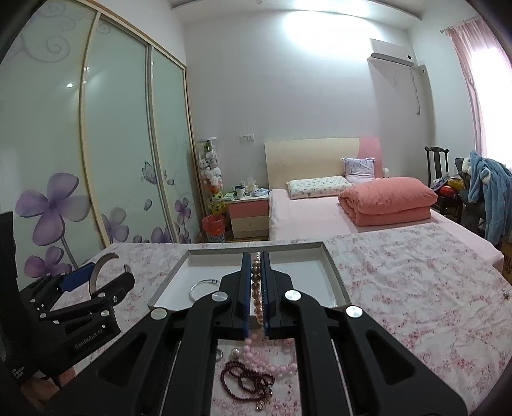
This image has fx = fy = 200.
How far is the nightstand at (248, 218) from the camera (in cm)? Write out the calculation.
Physical size ~ 47.2 cm
Edge pixels: (246, 196), (250, 237)
Apparent size = sqrt((250 - 246)**2 + (237 - 196)**2) = 41 px
Depth = focal length * physical size / apparent size = 200 * 47.2 / 41 = 230.2 cm
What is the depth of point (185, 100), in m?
2.11
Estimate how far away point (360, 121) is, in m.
2.07
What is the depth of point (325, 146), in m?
2.15
